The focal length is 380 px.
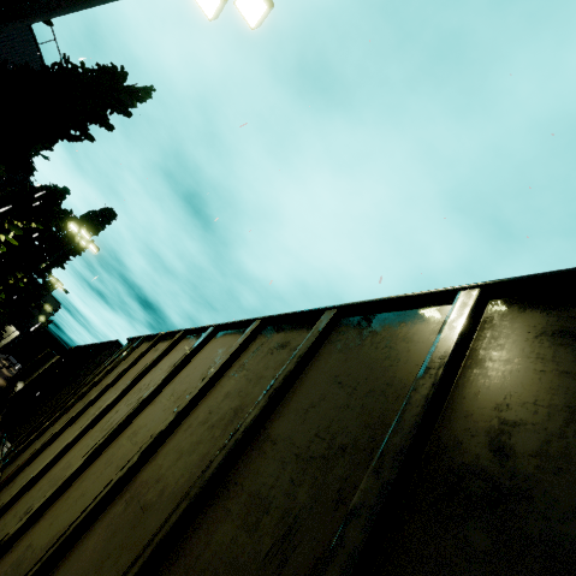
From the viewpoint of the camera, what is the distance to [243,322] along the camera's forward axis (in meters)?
4.22

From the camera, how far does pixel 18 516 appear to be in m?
4.12

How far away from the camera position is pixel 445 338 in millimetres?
1860

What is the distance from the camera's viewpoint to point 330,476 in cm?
178

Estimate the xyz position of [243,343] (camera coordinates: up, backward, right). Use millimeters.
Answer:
(-517, -3733, -417)

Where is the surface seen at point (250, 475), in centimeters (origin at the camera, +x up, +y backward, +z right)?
(-100, -217, -20)

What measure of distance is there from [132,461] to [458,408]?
2579 millimetres

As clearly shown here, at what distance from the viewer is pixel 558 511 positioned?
3.66 feet

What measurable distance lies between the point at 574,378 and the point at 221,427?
216cm

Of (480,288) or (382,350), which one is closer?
(480,288)

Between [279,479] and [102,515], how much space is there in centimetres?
172

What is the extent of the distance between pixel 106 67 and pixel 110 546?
21055mm

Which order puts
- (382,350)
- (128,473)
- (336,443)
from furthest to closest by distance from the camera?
(128,473)
(382,350)
(336,443)

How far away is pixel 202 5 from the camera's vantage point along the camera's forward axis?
8.12m

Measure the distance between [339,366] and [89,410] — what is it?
4.89m

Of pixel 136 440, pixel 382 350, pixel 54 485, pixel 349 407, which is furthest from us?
pixel 54 485

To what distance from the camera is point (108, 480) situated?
11.1 ft

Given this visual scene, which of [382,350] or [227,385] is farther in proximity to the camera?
[227,385]

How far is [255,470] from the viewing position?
85.5 inches

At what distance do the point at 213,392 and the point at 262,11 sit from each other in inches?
300

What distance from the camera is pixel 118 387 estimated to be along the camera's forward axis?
19.3 feet

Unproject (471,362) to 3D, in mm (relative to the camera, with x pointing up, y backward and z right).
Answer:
(-333, -1746, 831)

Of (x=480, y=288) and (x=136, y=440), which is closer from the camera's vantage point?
(x=480, y=288)
